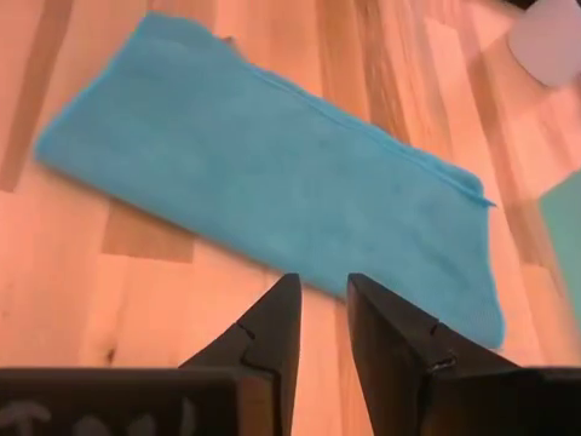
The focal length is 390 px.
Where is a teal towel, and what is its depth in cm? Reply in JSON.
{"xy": [191, 133], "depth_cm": 24.3}
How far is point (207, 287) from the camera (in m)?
0.212
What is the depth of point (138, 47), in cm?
25.4
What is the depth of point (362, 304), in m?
0.086
